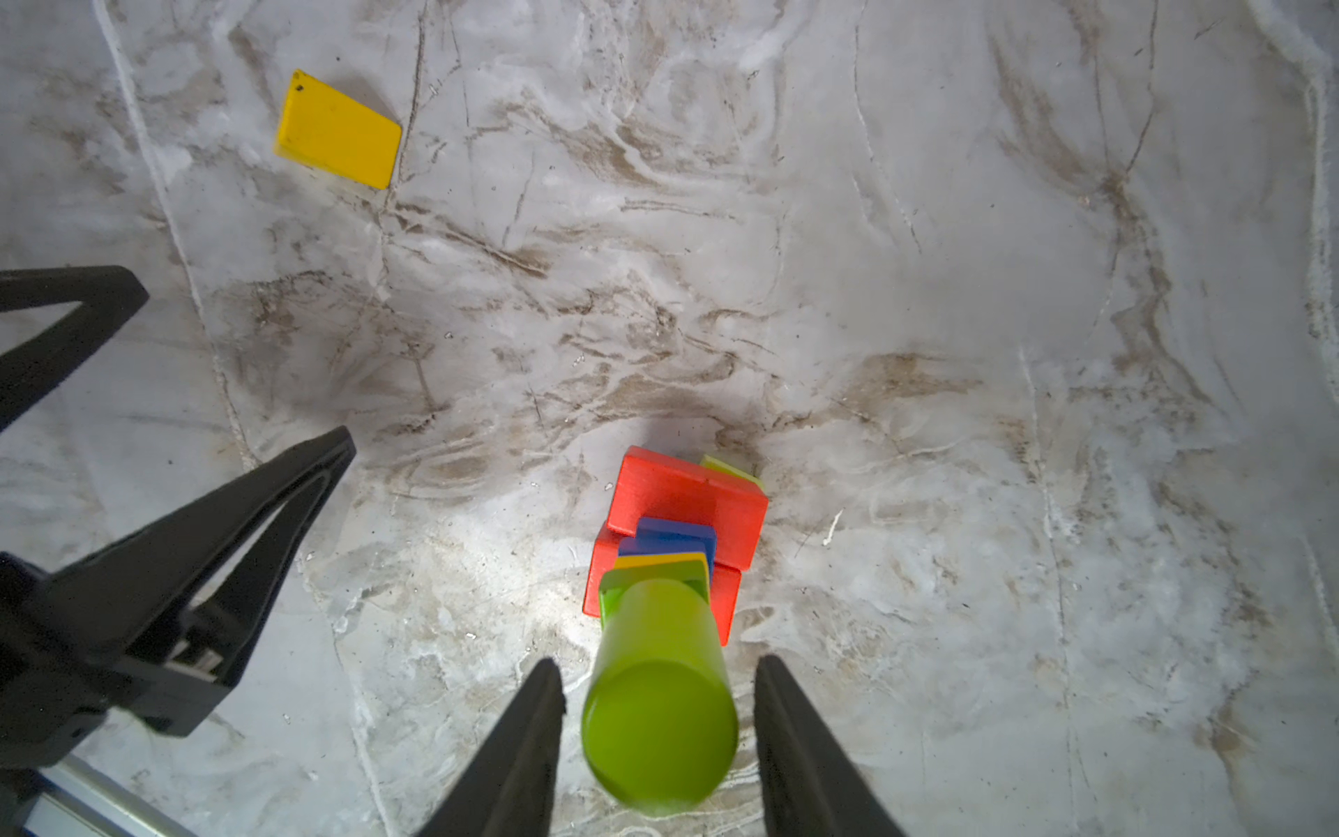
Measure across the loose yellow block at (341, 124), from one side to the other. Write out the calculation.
True size ≈ 3.2 cm
Opposite edges: (326, 171), (351, 97)
Size in the image = sqrt((351 - 326)^2 + (171 - 97)^2) = 78 px
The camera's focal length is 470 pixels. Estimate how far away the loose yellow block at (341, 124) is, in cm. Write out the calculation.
Depth = focal length * true size / size in the image = 470 * 3.2 / 78 = 19.3 cm
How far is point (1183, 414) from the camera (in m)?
0.221
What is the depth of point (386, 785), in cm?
24.3
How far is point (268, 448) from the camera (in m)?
0.234
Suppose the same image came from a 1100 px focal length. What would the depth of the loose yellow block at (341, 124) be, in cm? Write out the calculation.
Depth = focal length * true size / size in the image = 1100 * 3.2 / 78 = 45.1 cm
